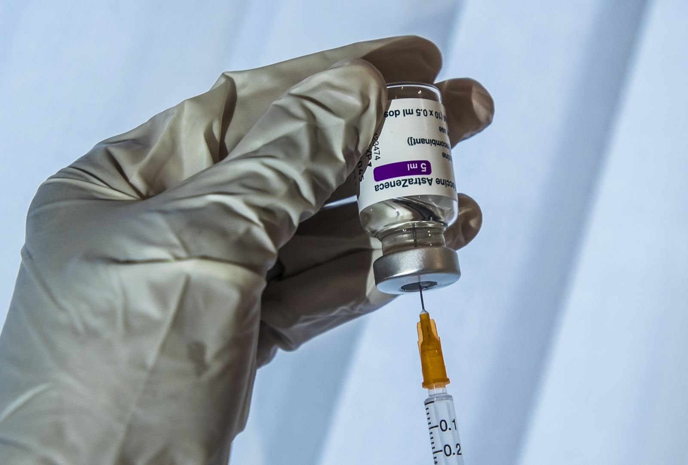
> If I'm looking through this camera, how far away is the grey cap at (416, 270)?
0.18 m.
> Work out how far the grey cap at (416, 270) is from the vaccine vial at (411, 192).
0.02 m.
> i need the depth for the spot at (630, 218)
0.27 m.
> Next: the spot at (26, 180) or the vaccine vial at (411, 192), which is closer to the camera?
The vaccine vial at (411, 192).
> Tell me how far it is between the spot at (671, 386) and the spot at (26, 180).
0.21 m.
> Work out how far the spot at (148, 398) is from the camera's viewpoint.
0.17 m.
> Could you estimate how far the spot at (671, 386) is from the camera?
0.26 m.
